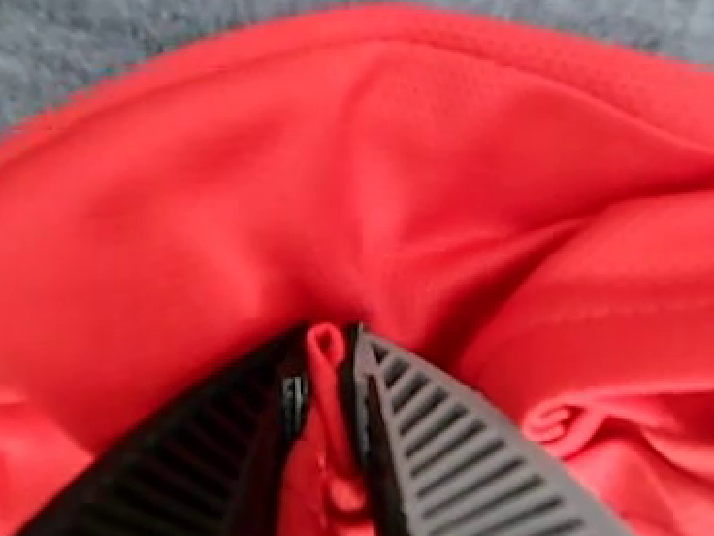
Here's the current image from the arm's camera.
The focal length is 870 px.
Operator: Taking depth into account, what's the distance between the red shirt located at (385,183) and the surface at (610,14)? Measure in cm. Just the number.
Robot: 3.6
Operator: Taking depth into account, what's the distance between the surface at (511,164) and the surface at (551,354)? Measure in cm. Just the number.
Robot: 2.6
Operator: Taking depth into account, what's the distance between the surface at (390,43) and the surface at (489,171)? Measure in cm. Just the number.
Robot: 2.2
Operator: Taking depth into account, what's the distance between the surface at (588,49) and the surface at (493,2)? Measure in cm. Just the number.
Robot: 1.3
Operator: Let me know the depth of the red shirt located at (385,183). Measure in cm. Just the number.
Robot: 11.9
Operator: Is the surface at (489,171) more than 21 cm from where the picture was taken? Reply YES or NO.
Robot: NO
